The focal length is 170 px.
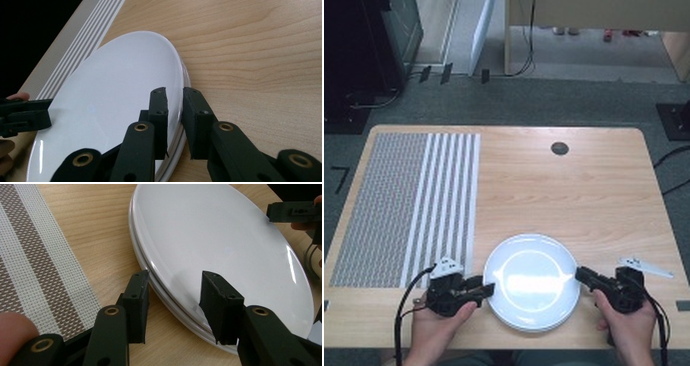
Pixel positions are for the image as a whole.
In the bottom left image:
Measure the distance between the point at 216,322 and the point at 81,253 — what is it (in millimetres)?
101

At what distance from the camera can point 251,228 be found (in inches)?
8.41

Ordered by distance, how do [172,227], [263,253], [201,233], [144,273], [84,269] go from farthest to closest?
[263,253] > [201,233] > [172,227] > [84,269] > [144,273]

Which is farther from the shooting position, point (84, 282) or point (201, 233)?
point (201, 233)

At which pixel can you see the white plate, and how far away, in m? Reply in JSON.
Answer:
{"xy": [212, 241], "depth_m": 0.179}

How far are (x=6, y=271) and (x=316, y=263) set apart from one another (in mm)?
425

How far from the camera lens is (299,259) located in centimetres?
27.9

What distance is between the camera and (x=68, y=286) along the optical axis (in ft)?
0.343

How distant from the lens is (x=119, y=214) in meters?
0.152

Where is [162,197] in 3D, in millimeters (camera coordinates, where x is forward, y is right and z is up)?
(156, 2, 74)

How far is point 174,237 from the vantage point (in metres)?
0.147

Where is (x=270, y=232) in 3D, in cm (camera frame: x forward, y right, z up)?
(21.3, 14.2, 5.6)

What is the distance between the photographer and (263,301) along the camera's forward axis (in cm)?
17.0

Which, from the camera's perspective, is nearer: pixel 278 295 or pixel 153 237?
pixel 153 237

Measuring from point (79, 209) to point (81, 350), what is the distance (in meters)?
0.118

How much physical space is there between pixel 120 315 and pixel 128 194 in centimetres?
14.6

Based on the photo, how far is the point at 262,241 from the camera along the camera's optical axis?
21.1 centimetres

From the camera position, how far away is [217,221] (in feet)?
0.638
